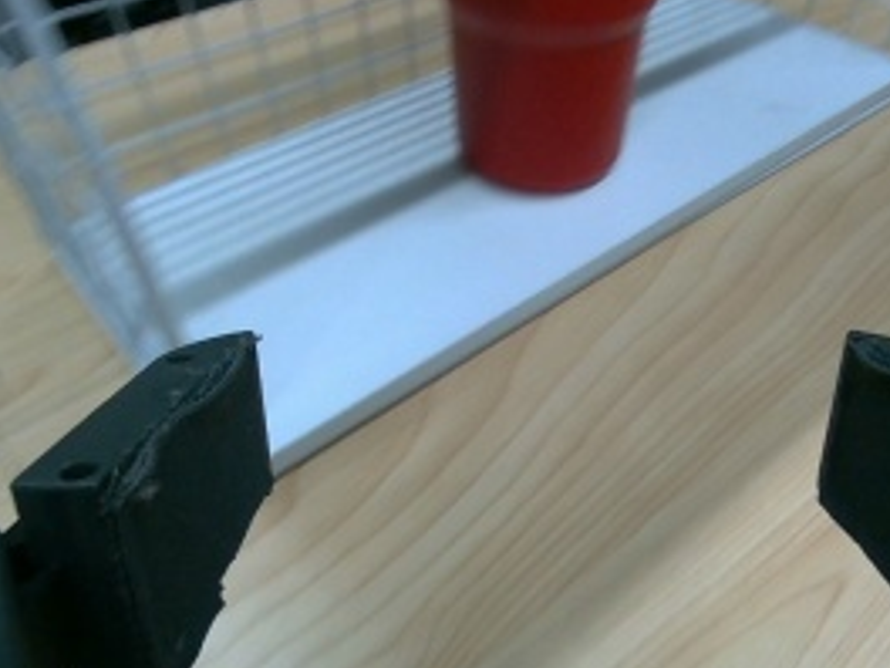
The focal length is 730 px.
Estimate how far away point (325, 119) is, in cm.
35.0
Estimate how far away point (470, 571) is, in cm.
21.4
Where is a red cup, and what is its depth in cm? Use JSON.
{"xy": [547, 86], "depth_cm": 26.7}
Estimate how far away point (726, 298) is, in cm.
28.9
